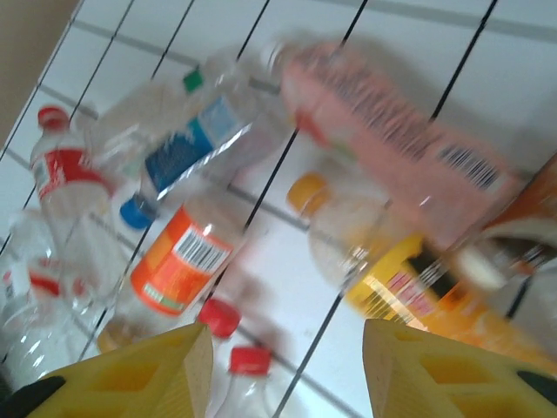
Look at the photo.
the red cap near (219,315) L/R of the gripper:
left
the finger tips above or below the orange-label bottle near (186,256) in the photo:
below
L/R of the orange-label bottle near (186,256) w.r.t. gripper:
left
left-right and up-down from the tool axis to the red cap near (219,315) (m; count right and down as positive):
[-0.045, 0.105]
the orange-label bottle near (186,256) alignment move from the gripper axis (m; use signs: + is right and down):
[-0.070, 0.068]
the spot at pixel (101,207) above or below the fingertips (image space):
above
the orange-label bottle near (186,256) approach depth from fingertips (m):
0.143
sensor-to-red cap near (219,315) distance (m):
0.249
